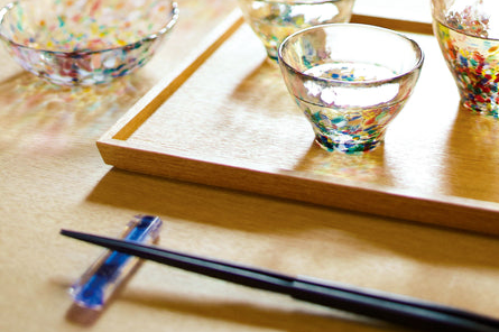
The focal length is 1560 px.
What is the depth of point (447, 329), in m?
0.656
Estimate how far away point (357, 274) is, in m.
0.692
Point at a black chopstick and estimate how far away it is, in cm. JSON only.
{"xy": [366, 301], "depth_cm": 66.7}
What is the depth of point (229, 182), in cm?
74.3
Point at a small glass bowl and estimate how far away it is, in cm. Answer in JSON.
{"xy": [350, 81], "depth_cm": 77.7}
